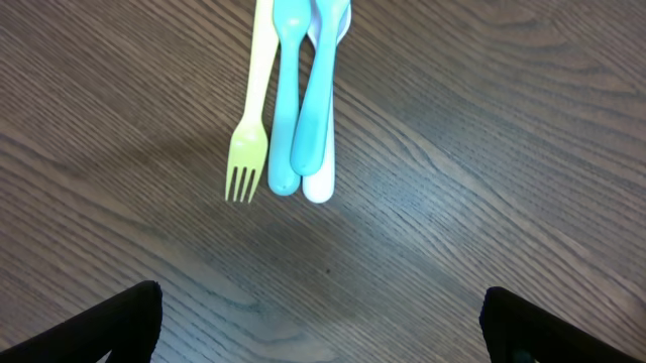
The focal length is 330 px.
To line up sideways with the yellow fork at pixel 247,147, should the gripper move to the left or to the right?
left
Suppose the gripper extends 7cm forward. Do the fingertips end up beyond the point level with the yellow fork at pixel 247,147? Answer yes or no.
No.
